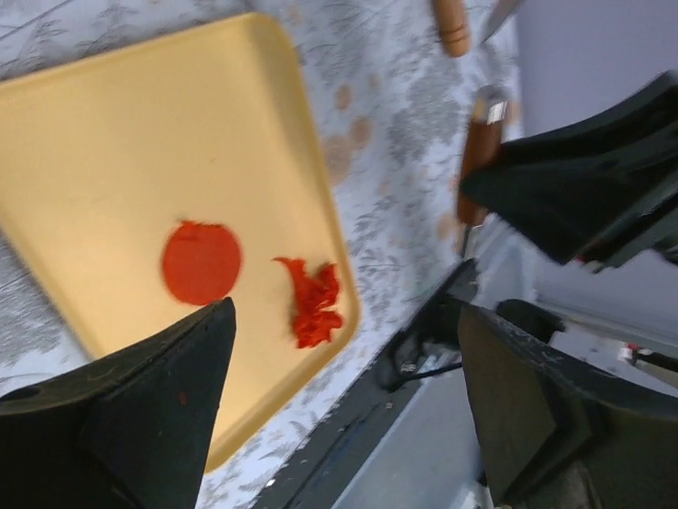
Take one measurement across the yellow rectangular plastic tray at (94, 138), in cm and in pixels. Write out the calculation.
True size: about 22.4 cm
Opposite edges: (57, 309), (315, 126)
Apparent size = sqrt((315 - 57)^2 + (309 - 126)^2) = 316 px
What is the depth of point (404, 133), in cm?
47.9
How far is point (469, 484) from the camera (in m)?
0.857
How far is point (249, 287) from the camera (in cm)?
37.0
